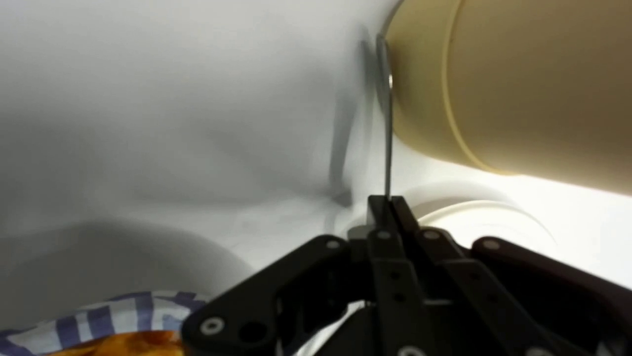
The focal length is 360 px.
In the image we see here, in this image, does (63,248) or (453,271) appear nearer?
(453,271)

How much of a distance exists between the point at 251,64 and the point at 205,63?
0.062 feet

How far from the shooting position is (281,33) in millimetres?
157

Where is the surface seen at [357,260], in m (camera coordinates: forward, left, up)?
(0.122, -0.013, -0.027)

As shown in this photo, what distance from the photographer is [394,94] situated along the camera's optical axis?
0.561 ft

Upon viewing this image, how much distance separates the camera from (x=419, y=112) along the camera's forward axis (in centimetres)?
16.0

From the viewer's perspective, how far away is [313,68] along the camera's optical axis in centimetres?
16.7

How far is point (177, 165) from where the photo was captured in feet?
0.49

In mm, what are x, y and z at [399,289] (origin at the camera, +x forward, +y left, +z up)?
(92, -21, -28)

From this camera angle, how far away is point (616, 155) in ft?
0.33

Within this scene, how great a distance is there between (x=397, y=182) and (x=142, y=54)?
0.449 feet

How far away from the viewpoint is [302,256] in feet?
0.37

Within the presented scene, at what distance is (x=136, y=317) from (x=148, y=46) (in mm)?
97

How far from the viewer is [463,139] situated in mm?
148

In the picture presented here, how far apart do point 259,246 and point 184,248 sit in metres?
0.03

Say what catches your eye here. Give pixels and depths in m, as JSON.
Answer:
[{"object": "patterned bowl", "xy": [126, 315], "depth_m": 0.114}, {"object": "beige bottle", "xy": [533, 84], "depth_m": 0.109}, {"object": "silver spoon", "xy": [388, 133], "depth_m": 0.174}]

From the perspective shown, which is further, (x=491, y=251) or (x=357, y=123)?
(x=357, y=123)

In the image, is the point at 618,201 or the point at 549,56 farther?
the point at 618,201
